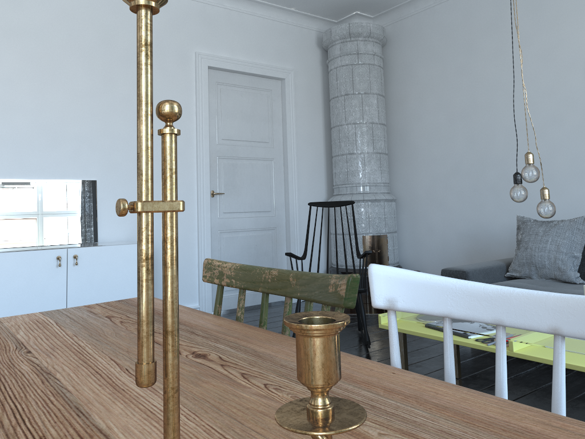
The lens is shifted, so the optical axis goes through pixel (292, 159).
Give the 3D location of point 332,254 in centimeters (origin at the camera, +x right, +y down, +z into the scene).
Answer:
(42, 101, 536)

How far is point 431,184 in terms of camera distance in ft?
16.9

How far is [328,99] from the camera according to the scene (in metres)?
5.78

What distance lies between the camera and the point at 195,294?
4543mm

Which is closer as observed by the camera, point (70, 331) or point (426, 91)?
point (70, 331)

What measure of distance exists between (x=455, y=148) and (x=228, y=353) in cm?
452

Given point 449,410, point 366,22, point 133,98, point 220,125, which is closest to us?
point 449,410

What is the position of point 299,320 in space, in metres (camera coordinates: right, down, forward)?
(0.00, 0.08, 0.24)

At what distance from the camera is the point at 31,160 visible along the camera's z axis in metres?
3.85

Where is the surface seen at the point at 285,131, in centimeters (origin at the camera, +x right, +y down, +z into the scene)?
(-7, -29, 535)

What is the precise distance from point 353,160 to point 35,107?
297 cm

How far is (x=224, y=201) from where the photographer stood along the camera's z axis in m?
4.88

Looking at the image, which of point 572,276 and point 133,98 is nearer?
point 572,276

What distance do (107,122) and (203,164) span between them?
0.93 metres

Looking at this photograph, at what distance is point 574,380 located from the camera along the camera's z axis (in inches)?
103

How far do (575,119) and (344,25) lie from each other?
2.42 meters

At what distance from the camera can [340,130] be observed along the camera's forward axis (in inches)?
210

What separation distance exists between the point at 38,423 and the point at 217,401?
7.3 inches

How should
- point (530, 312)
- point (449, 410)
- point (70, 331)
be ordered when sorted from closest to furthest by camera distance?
point (449, 410) < point (530, 312) < point (70, 331)

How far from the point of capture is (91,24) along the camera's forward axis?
4.23 metres

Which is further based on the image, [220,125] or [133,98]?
[220,125]

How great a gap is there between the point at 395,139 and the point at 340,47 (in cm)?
117

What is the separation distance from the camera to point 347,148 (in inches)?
207
